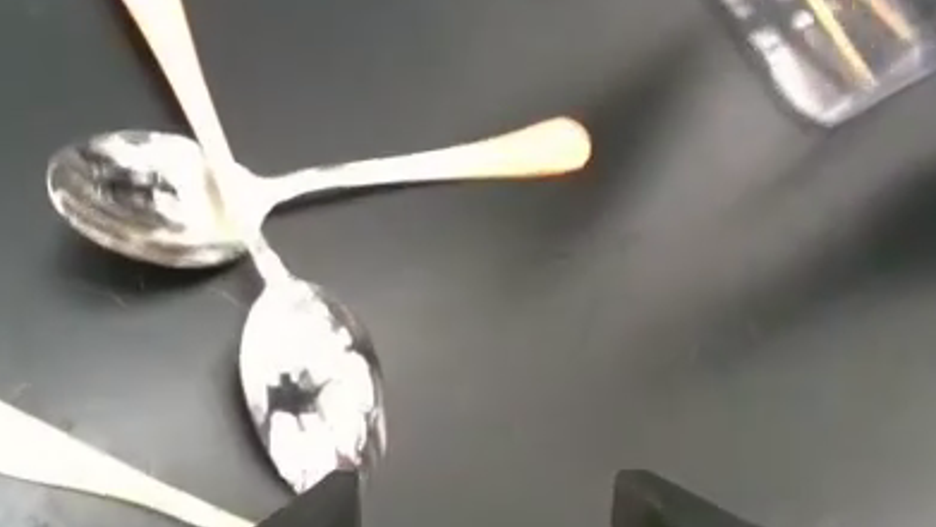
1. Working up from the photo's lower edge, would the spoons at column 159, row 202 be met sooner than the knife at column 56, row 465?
no
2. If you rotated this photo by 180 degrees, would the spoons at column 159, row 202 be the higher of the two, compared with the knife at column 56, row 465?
no
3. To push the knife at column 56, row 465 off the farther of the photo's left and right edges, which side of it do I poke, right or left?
left
